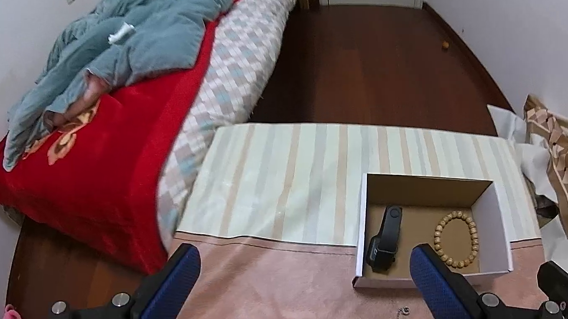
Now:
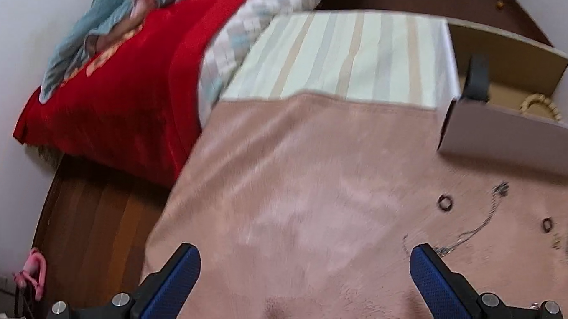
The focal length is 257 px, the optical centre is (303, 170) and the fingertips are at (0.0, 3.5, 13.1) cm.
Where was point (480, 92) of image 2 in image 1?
[391, 242]
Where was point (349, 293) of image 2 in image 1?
out of view
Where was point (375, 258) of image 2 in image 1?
out of view
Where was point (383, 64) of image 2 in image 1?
[312, 201]
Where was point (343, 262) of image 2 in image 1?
out of view
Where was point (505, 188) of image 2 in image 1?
[406, 311]
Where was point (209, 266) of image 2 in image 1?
out of view
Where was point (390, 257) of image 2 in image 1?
out of view
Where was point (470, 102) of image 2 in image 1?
[371, 275]
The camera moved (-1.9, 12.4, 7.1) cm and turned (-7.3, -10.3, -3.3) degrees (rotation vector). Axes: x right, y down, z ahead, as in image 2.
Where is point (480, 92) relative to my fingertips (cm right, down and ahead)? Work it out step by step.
Match in image 1: (391, 242)
Lens distortion: too large to triangulate
Estimated depth ≈ 17.5 cm
Right of the camera ≈ 15.2 cm
Down from the camera ≈ -6.7 cm
From the fingertips = (right, down, depth) − fingertips = (15.2, -6.7, 17.5) − (0.0, 3.5, 13.1) = (15.2, -10.2, 4.4) cm
Is that point where the fingertips would close? no
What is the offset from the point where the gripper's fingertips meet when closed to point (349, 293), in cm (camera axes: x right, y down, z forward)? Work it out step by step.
Match in image 1: out of view, so can't triangulate
Estimated depth ≈ 17.1 cm
Right of the camera ≈ 3.3 cm
Down from the camera ≈ 9.0 cm
From the fingertips = (right, down, depth) − fingertips = (3.3, 9.0, 17.1) − (0.0, 3.5, 13.1) = (3.3, 5.5, 4.0) cm
Is that point where the fingertips would close? no
